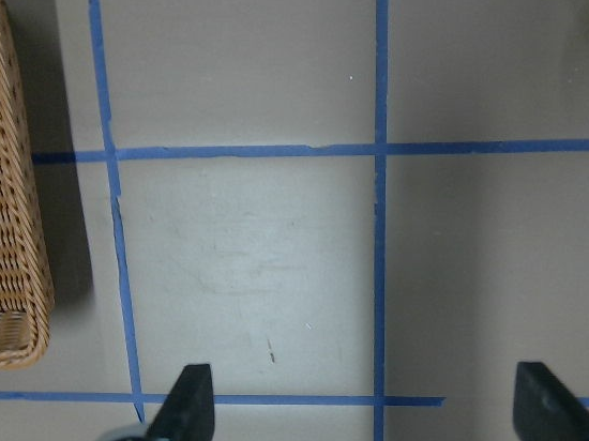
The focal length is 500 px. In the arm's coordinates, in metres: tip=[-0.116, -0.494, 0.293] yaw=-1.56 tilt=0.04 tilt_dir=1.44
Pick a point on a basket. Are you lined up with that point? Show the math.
Basket: at (14, 293)
Where the gripper would land: (359, 229)
Offset right in the picture ≈ -0.319 m
Offset up in the picture ≈ -0.054 m
Picture right, in the arm's axes = (cos(yaw), sin(yaw)) = (cos(-1.56), sin(-1.56)) = (0.011, -1.000)
Picture up, in the arm's axes = (-sin(yaw), cos(yaw)) = (1.000, 0.011)
Move = offset right * picture right + offset up * picture up = -0.319 * (0.011, -1.000) + (-0.054) * (1.000, 0.011) = (-0.058, 0.318) m
Goal = tip + move = (-0.116, -0.494) + (-0.058, 0.318) = (-0.174, -0.176) m
Distance to move = sqrt((-0.058)^2 + 0.318^2) = 0.323 m
Lined up (within 0.02 m)? 0.323 >= 0.02, so no
